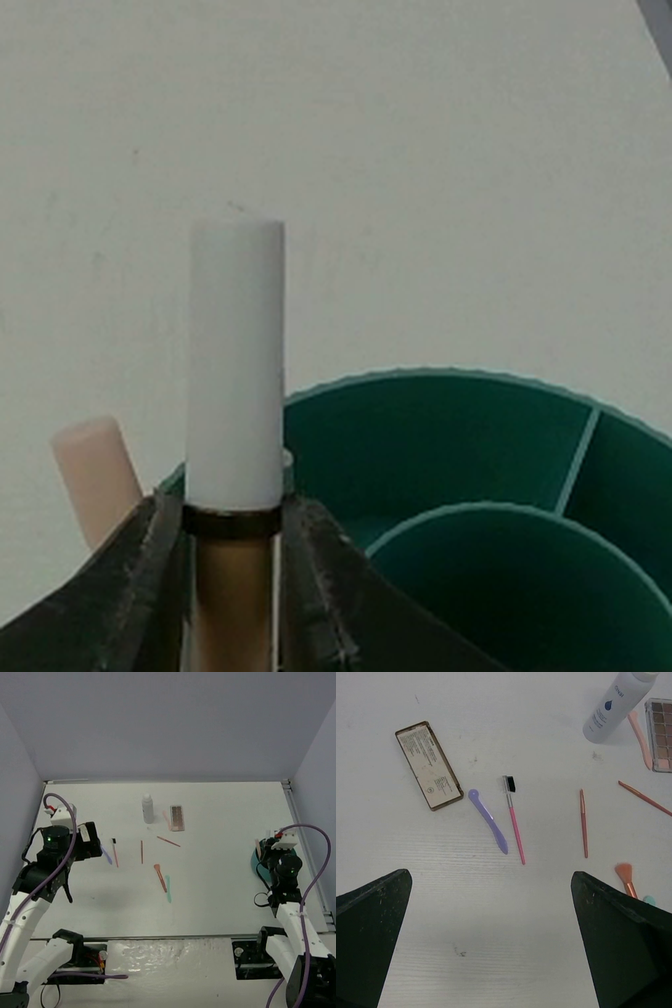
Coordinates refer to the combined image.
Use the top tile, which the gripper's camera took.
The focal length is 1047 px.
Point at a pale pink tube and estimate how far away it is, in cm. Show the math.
Location: (94, 480)
Edge pixels: (66, 493), (134, 469)
Size in pixels = √((134 - 66)² + (493 - 469)²) = 72 px
Physical size ≈ 1.3 cm
Depth = focal length · physical size / size in pixels = 1047 · 1.3 / 72 = 18.9 cm
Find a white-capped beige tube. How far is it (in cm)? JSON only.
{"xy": [236, 617], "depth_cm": 14.0}
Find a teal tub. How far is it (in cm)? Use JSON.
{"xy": [639, 512], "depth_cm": 22.6}
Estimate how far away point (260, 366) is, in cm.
14.1
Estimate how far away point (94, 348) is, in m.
0.336
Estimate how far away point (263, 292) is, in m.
0.143
